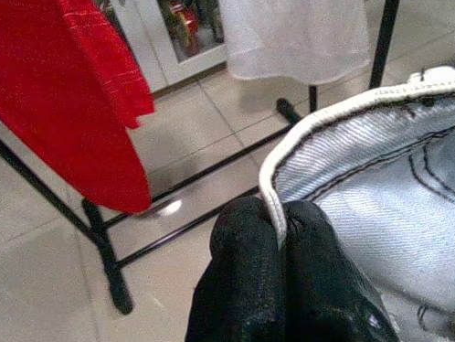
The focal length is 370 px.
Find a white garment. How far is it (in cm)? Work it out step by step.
Location: (293, 23)
Opposite edges: (224, 26), (365, 26)
Apparent span = 365 - 224 = 141 px
Physical span ≈ 29.3 cm
Depth = focal length · physical span / apparent span = 370 · 29.3 / 141 = 76.9 cm
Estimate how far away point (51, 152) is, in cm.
68.4
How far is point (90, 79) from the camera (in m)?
0.521
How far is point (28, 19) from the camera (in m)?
0.468
